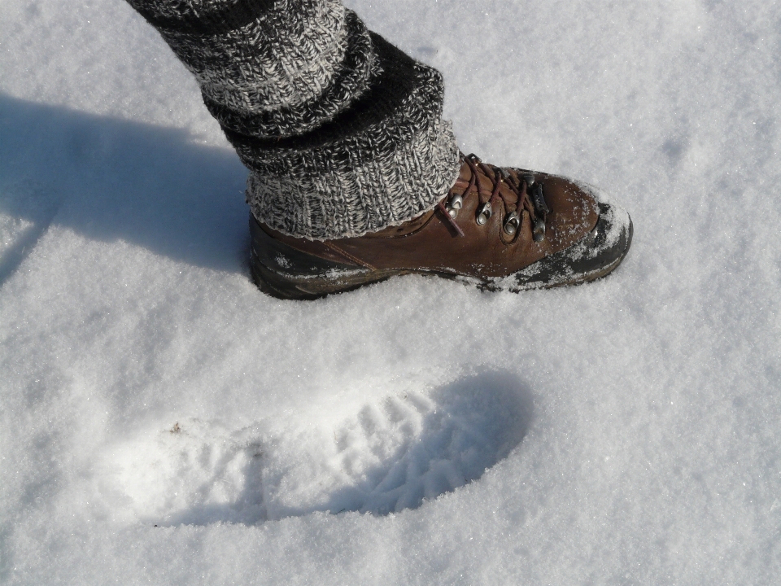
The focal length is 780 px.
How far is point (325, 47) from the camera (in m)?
0.428
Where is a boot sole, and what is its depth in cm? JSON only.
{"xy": [344, 277], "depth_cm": 56.5}
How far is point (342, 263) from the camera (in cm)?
55.1
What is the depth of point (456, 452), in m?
0.559
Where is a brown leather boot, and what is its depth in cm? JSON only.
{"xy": [461, 239], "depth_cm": 55.3}
